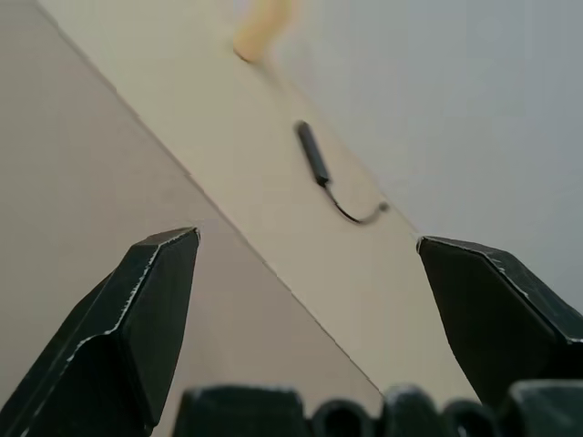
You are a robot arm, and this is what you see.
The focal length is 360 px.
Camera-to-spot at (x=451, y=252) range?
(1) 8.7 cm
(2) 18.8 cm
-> 1
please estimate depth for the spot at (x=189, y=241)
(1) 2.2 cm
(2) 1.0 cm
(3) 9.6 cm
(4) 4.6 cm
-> 3
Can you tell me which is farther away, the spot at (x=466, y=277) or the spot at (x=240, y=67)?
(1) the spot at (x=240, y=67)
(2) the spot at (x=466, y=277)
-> 1
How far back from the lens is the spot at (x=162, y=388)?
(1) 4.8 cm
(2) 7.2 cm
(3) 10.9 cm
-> 2
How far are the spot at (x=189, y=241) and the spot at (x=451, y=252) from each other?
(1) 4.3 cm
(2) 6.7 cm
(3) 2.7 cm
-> 2
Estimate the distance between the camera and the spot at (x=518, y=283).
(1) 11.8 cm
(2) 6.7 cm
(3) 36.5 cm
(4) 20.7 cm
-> 2
